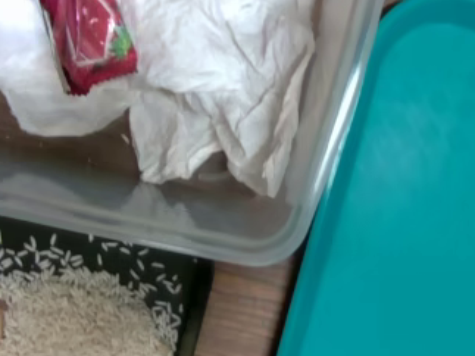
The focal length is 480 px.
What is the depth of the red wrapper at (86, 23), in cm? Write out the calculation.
True size ≈ 3.3 cm
Edge pixels: (50, 36), (118, 13)
Apparent size = √((118 − 50)² + (36 − 13)²) = 72 px
Distance = focal length × true size ÷ apparent size = 480 × 3.3 ÷ 72 = 22.0 cm
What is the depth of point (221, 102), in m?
0.234
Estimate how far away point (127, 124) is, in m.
0.257
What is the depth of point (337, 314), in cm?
29.3
